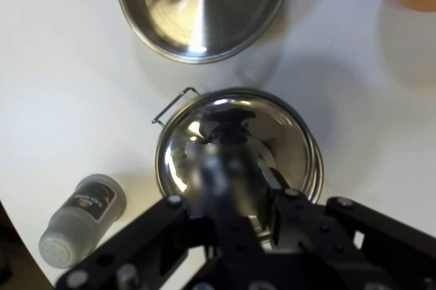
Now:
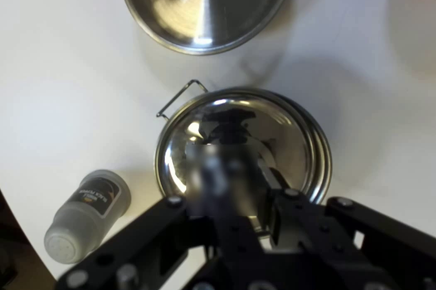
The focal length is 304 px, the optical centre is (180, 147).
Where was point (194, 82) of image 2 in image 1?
[189, 90]
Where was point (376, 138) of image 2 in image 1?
[369, 147]
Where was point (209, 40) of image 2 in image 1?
[204, 49]
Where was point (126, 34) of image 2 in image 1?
[122, 41]
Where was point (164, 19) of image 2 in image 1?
[160, 27]
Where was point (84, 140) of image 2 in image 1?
[80, 145]
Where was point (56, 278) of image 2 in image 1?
[52, 282]
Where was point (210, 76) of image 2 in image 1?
[205, 83]
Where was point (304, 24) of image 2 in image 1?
[298, 34]
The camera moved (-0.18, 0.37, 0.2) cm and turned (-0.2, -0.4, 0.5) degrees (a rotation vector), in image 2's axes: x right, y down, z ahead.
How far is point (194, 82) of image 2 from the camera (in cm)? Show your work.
Same point in image 1: (189, 90)
Lens distortion: small
Corrected for the turn = (189, 90) rotated by (0.2, 0.4, -0.5) degrees = (191, 89)
Shift in y = 89 - 82 = 7 px, too small to triangulate
Depth by eye ~ 21.7 cm
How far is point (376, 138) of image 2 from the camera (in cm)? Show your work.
Same point in image 1: (369, 147)
Lens distortion: small
Corrected for the turn = (369, 147) rotated by (0.2, 0.4, -0.5) degrees = (372, 144)
Shift in y = 144 - 138 = 6 px, too small to triangulate
Depth by eye ~ 20.4 cm
